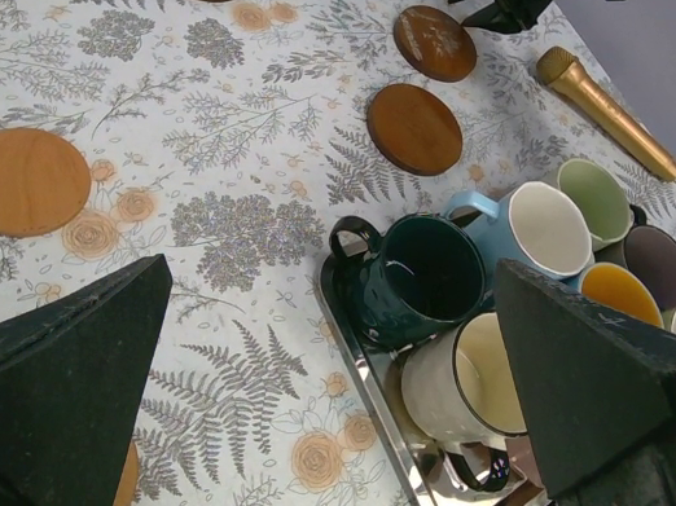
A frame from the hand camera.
If this photo were rotated 90 degrees counterclockwise, would the gold microphone @ column 561, row 71 be below or above the dark green cup @ column 416, row 282? Answer: above
If the dark green cup @ column 416, row 282 and the gold microphone @ column 561, row 71 were packed into a tray keeping their left-to-right order from the photo, which end would the gold microphone @ column 561, row 71 go in, right or left? Answer: right
